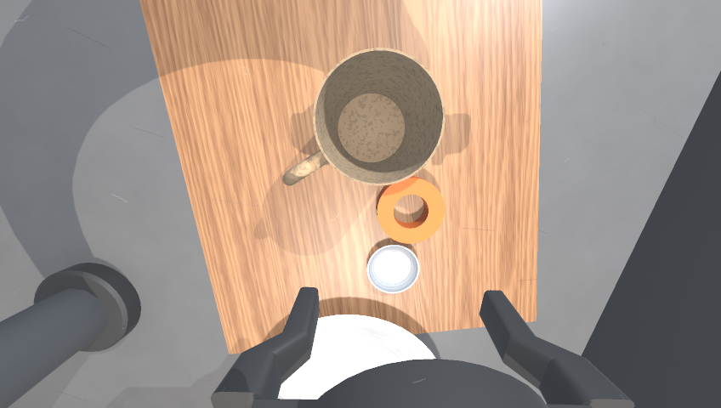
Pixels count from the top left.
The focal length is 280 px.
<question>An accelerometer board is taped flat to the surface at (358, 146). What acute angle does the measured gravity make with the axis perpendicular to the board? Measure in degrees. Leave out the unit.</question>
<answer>0</answer>
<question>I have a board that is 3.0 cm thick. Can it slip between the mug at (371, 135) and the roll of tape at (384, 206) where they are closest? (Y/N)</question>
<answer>N</answer>
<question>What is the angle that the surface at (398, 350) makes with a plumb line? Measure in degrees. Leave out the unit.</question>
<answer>65</answer>
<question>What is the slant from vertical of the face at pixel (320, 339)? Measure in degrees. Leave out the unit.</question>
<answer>67</answer>
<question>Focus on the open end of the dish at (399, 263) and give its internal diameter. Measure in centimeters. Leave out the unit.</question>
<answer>4.9</answer>
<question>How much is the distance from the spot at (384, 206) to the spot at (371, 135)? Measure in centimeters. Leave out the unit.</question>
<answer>6.6</answer>
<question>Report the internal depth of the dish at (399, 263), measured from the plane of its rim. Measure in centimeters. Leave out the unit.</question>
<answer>0.7</answer>
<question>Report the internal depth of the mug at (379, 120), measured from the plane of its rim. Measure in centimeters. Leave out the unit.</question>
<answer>9.5</answer>
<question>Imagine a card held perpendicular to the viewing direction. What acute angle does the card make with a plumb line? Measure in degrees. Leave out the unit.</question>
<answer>78</answer>
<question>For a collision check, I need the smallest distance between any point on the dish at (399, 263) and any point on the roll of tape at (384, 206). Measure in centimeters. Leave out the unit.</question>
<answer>0.6</answer>
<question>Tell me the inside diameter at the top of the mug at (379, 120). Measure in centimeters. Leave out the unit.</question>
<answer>7.3</answer>
